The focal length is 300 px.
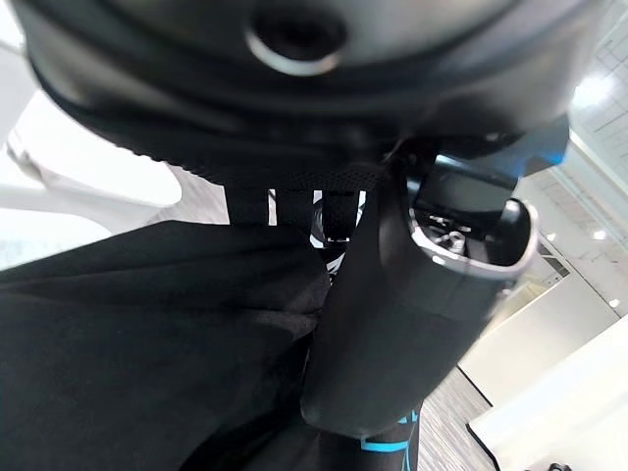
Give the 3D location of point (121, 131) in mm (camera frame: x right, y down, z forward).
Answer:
(-50, -28, 72)

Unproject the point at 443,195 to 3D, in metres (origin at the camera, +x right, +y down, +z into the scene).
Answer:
(0.030, -0.014, 0.079)

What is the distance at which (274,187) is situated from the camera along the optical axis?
0.113 m

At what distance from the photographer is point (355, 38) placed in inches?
2.23

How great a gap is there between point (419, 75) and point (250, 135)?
4.1cm

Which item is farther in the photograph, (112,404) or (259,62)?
(112,404)

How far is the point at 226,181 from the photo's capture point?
0.108m

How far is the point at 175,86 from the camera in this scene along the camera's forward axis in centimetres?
6.3

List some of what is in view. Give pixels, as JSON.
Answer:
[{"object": "black cloth", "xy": [147, 334]}]

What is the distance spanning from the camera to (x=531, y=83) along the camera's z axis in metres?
0.062

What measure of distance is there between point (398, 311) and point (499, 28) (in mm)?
65

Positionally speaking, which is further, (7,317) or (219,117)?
(7,317)

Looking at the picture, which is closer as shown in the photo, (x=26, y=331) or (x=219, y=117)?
(x=219, y=117)

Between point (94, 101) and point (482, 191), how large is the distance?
0.311ft

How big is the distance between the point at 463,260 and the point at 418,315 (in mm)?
20

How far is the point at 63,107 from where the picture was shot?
0.070 m

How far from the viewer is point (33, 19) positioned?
60 millimetres

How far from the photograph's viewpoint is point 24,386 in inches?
3.64
